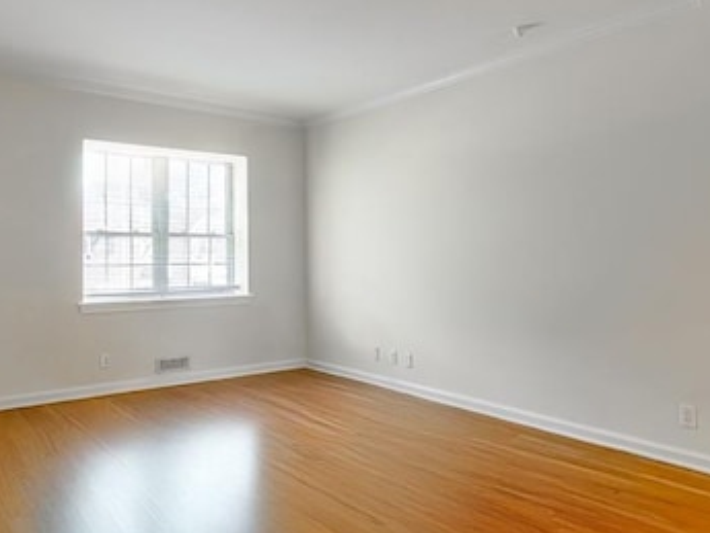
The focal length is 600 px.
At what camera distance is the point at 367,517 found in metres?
2.79

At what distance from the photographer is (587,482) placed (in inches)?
126

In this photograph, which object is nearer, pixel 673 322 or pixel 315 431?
pixel 673 322

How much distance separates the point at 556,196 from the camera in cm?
408

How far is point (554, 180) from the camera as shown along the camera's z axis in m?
4.10

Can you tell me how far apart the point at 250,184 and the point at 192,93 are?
1109 mm

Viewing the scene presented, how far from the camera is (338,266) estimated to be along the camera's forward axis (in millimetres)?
6107

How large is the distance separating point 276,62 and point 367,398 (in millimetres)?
2782

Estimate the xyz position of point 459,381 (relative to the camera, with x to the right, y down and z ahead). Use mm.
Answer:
(829, 915, 4812)

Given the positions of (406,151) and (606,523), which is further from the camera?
(406,151)

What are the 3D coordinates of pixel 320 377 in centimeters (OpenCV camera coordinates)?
(-35, 110, 596)

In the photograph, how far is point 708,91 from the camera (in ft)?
10.9

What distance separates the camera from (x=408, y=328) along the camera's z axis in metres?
5.30

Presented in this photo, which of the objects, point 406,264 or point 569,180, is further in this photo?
point 406,264

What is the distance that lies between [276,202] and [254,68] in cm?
190

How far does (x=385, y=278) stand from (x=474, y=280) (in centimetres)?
106

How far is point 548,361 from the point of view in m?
4.16

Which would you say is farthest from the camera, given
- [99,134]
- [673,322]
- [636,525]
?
[99,134]

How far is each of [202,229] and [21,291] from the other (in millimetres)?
1773

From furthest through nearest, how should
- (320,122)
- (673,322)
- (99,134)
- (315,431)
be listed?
(320,122), (99,134), (315,431), (673,322)

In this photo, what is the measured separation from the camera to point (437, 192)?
4990mm

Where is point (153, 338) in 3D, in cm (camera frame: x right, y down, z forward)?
(-186, 66, 550)

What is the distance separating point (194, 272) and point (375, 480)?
133 inches
